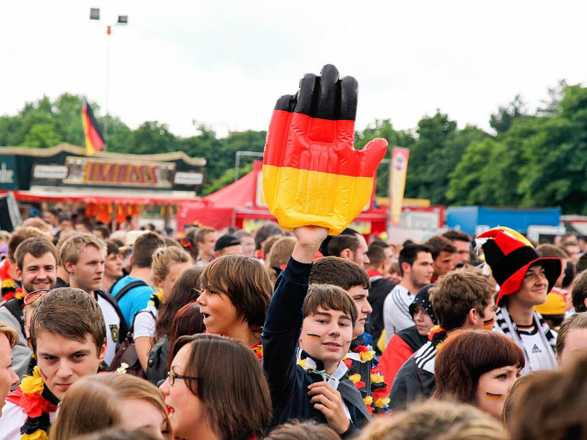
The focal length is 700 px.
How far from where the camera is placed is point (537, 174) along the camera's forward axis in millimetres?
49156

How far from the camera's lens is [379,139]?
3117 mm

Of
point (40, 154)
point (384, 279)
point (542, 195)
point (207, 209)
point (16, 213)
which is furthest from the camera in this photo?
point (542, 195)

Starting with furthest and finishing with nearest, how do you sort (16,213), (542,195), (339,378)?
1. (542,195)
2. (16,213)
3. (339,378)

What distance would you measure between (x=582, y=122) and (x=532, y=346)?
4716 cm

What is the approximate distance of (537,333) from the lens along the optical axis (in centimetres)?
493

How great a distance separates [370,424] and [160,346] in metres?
2.92

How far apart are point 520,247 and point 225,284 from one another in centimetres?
269

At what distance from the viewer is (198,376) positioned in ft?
8.46

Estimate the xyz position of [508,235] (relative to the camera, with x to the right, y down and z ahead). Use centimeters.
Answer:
(163, 12, 530)

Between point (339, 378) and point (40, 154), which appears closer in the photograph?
point (339, 378)

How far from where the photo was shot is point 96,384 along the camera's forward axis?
2260 millimetres

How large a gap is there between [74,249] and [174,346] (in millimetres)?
3169

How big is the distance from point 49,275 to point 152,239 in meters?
1.33

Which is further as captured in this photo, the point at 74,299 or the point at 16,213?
the point at 16,213

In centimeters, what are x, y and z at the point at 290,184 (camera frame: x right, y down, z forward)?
(-1, -15, 296)

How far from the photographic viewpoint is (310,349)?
3.37 metres

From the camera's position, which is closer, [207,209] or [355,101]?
[355,101]

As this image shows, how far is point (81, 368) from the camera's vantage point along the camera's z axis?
339 centimetres

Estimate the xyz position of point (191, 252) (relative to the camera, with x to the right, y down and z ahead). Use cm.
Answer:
(-147, 47, 1003)

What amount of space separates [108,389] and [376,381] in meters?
2.26

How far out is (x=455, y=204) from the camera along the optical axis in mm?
69000

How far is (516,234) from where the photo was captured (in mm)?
5484
